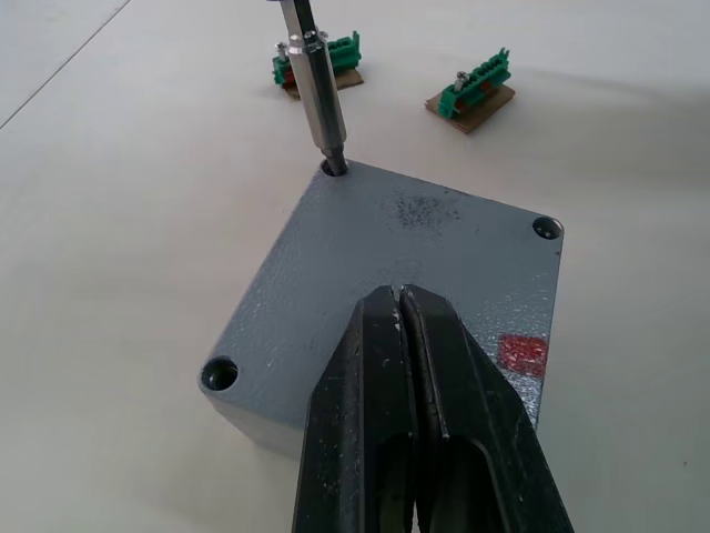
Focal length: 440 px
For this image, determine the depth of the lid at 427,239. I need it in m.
0.116 m
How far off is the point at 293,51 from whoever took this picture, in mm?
101 mm
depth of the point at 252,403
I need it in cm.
9.2 cm
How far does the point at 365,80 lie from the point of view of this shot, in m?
0.239 m
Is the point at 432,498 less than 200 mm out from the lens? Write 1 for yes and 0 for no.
1
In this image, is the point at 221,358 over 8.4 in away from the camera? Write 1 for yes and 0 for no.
0
